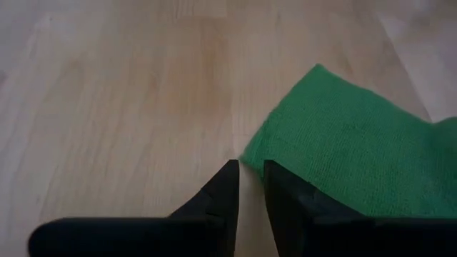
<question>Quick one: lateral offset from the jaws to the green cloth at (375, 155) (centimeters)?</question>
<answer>7.0 to the right</answer>
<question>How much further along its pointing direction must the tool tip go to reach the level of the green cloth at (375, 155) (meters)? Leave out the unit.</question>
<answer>0.018</answer>
